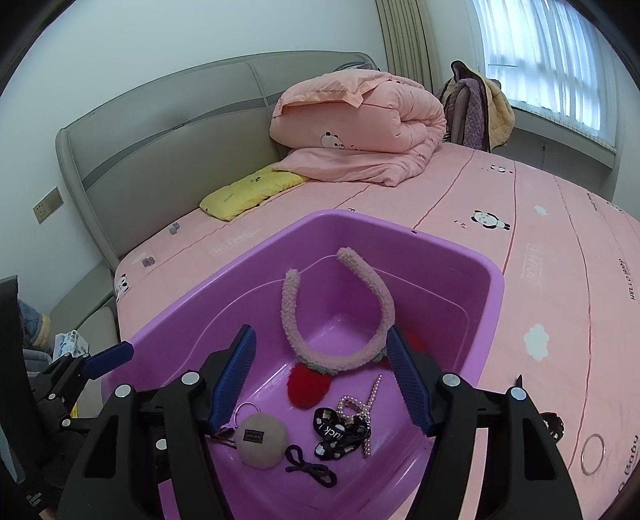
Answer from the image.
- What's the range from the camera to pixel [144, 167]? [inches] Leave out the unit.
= 27.2
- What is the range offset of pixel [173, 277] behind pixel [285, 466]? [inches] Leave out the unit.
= 13.6
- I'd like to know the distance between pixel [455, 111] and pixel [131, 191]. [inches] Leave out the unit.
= 67.4
